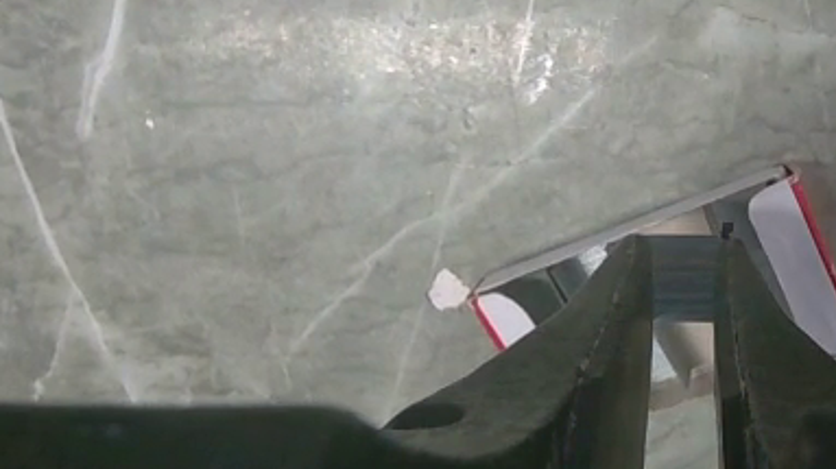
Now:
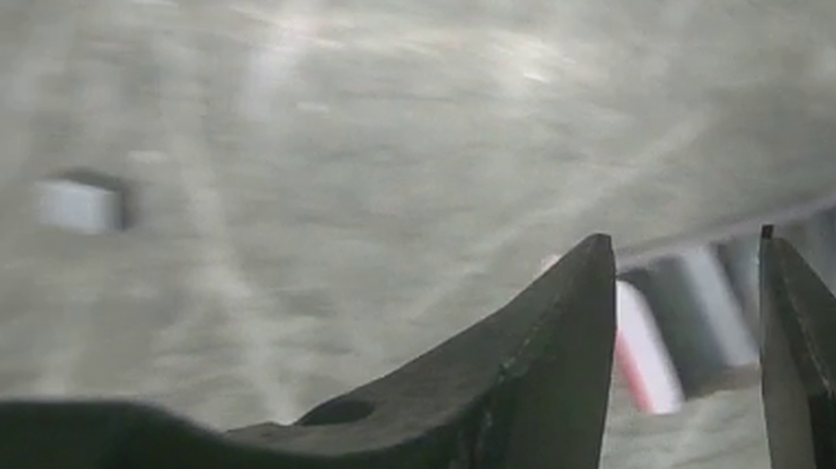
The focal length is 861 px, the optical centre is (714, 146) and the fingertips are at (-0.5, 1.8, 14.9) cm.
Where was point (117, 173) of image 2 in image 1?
out of view
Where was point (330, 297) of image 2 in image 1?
[201, 334]
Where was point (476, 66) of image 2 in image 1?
[321, 61]
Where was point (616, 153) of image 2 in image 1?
[492, 150]
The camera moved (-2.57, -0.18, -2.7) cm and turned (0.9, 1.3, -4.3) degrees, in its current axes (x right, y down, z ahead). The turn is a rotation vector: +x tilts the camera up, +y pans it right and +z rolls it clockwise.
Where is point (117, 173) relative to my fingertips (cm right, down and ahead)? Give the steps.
Same point in image 1: out of view, so can't triangulate
Depth by eye ~ 20.7 cm
Right of the camera ~ -14.5 cm
Down from the camera ~ 0.7 cm
Offset = (right, down, depth) - fingertips = (-14.5, 0.7, 20.7) - (-0.5, 1.8, 14.9) = (-14.0, -1.1, 5.8) cm
Between the fingers? no
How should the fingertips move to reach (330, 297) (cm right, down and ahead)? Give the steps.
Same point in image 1: (201, 334)
Lens distortion: small
Without the rotation = (201, 334) rotated by (-0.9, -1.3, 4.3) degrees = (159, 310)
Parallax in x = 159 - 330 = -171 px
Pixels from centre = 159 - 714 = -555 px
Depth = (focal length * move right - pixels from centre * move ahead) / parallax = (861 * (-2.57) - (-555) * (-2.7)) / (-171) = (-2212.77 - 1498.5) / (-171) = -3711.27 / (-171) = 21.7 cm
Right of the camera = (x - centre x) * depth / focal length = (330 - 714) * 21.7 / 861 = -9.7 cm
Down from the camera = (y - centre y) * depth / focal length = (297 - 146) * 21.7 / 861 = 3.8 cm
Offset = (right, down, depth) - fingertips = (-9.7, 3.8, 21.7) - (-0.5, 1.8, 14.9) = (-9.2, 2.0, 6.8) cm
Between the fingers? no
